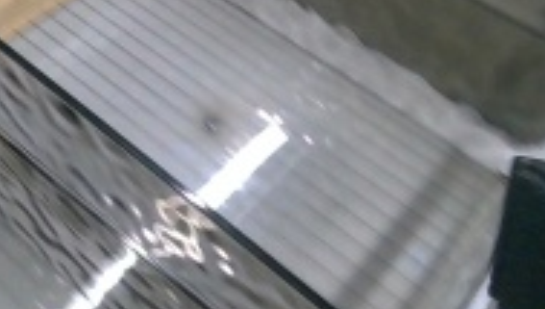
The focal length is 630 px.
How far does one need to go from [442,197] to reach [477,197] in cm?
1.7

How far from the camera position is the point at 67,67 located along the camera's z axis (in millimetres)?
302

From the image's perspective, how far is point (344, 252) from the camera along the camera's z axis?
27.7 cm

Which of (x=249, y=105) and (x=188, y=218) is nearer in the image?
(x=188, y=218)

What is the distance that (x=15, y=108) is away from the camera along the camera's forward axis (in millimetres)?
234

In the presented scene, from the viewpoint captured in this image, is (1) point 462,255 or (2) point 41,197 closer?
(2) point 41,197

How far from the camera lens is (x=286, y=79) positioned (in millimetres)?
327

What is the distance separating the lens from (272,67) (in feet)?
1.081

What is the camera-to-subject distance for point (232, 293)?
8.30 inches

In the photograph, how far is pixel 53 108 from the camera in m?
0.211

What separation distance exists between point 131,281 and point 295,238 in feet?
0.319

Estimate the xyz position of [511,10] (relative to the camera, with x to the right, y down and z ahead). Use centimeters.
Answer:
(10.0, -6.2, 28.7)

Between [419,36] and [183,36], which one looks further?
[183,36]

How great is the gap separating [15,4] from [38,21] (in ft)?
0.049

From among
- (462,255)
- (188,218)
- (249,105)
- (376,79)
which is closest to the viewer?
(188,218)

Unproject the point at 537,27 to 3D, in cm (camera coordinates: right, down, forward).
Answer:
(11.0, -5.4, 28.8)

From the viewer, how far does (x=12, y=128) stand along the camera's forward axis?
248 millimetres

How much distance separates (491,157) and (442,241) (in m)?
0.058

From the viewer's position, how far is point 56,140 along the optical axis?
0.745 feet

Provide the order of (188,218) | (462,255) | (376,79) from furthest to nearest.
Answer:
(376,79) → (462,255) → (188,218)

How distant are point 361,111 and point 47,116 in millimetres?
164

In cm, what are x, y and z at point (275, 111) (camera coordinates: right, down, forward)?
(0.0, -2.1, 31.3)

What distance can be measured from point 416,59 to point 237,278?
166 mm
